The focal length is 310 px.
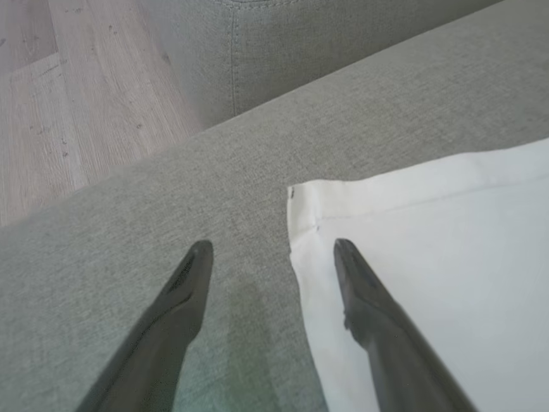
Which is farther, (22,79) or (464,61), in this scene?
(22,79)

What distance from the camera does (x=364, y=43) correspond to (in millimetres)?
295

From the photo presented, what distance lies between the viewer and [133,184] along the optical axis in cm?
16.2

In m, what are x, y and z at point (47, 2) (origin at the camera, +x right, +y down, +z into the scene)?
(-0.648, -0.581, 0.873)

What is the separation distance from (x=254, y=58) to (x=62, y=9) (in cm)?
90.6

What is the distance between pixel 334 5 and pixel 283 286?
0.259 m

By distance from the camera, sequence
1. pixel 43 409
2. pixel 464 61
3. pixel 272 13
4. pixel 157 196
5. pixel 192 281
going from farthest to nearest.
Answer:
pixel 272 13, pixel 464 61, pixel 157 196, pixel 43 409, pixel 192 281

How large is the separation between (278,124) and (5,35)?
107.0cm

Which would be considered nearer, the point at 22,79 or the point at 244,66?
the point at 244,66

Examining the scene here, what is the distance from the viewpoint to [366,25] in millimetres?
287

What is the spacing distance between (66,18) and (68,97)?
306 millimetres

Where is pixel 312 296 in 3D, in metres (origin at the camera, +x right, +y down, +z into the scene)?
(0.014, 0.033, 0.111)

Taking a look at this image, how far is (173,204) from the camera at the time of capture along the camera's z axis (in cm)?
14.8

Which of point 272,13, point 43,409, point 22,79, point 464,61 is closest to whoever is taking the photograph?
point 43,409

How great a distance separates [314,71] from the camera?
0.971 ft

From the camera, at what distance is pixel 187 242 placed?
133 millimetres

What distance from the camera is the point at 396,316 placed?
7.0 centimetres

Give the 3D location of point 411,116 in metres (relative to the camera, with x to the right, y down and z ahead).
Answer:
(0.068, -0.044, 0.155)

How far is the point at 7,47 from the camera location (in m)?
0.800

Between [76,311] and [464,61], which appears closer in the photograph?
[76,311]

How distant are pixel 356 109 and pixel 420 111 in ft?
0.102

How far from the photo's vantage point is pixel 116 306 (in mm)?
123

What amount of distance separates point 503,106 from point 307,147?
0.097m
